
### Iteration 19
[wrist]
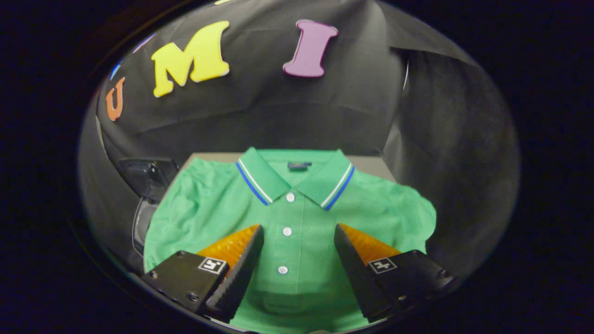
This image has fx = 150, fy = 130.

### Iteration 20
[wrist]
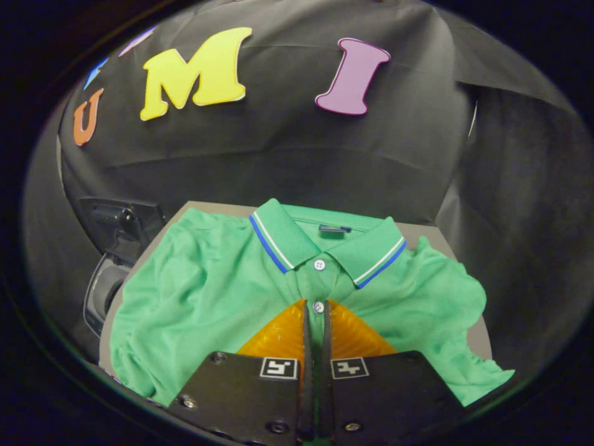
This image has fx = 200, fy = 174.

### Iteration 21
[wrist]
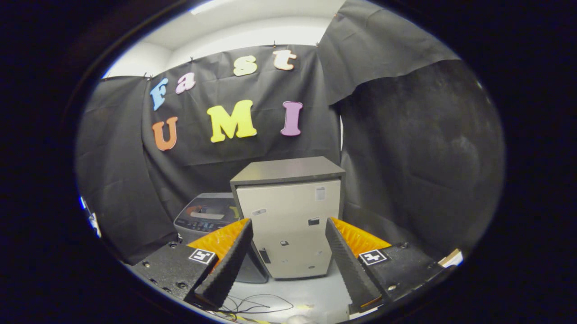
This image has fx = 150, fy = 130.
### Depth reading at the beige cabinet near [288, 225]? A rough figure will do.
Close to 479 mm.

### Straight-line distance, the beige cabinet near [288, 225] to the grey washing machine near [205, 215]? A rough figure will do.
Estimated: 419 mm.

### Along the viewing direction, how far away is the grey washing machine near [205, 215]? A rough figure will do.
Somewhere near 569 mm.

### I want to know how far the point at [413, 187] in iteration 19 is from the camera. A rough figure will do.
415 mm.

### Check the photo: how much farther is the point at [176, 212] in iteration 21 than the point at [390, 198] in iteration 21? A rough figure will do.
430 mm farther.

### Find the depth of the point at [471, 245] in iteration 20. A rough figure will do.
I'd say 367 mm.

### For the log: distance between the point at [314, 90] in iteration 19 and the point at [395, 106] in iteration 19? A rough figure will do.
Roughly 297 mm in a straight line.

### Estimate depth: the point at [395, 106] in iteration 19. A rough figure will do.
411 mm.

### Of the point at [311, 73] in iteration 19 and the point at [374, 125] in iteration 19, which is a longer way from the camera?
The point at [374, 125] in iteration 19 is the more distant one.

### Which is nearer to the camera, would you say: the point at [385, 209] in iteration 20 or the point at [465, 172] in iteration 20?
The point at [465, 172] in iteration 20 is closer.

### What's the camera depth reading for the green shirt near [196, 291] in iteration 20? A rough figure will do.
About 144 mm.

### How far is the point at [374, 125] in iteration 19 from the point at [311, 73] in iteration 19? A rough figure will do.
Around 314 mm, point to point.

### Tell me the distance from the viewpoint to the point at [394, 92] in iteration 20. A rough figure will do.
351 mm, roughly.

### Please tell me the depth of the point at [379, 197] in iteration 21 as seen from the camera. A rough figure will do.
Depth: 685 mm.

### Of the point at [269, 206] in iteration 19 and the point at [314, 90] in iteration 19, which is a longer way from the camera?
The point at [314, 90] in iteration 19 is further away.

